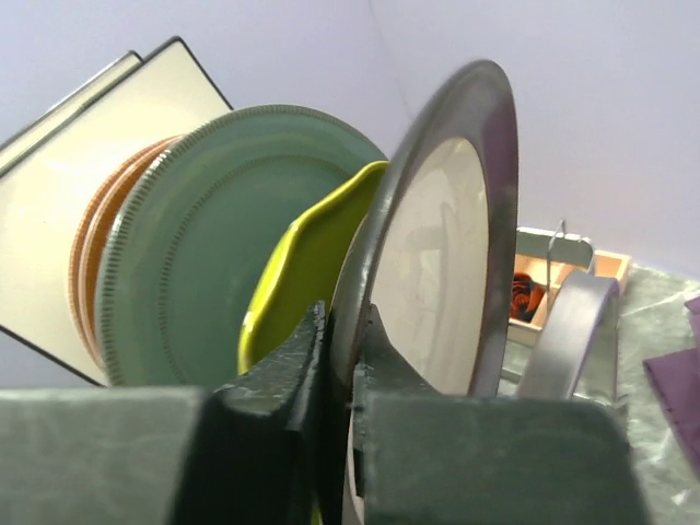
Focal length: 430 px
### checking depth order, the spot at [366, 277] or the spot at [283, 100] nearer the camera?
the spot at [366, 277]

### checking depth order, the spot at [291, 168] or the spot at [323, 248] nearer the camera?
the spot at [323, 248]

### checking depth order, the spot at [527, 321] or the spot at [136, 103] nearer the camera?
the spot at [136, 103]

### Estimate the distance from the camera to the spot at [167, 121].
30.0 centimeters

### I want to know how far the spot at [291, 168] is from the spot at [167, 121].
11.5 centimeters

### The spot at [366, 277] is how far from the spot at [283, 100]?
57.4 centimeters

